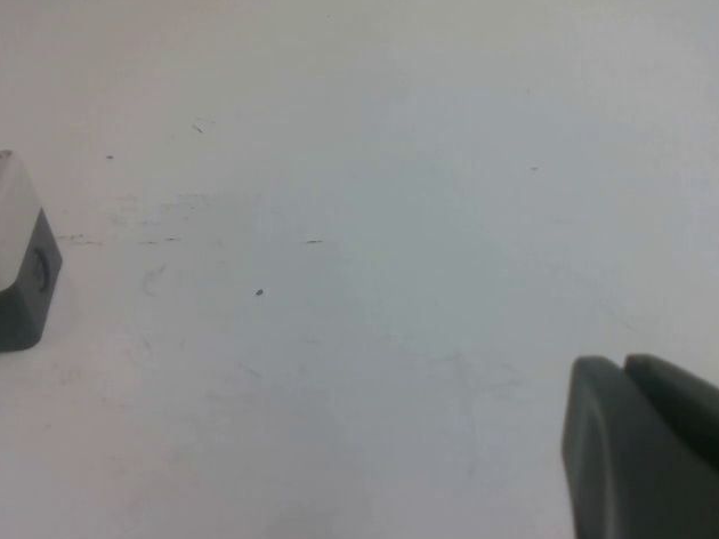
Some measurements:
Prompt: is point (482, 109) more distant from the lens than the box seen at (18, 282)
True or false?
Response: True.

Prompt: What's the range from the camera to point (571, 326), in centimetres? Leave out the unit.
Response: 31

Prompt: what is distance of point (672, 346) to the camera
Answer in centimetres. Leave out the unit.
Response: 30

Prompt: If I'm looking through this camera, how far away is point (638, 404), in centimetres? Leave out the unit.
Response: 8

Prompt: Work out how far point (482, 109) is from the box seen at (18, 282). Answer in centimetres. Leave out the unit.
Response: 31

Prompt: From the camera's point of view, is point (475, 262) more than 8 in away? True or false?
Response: True.

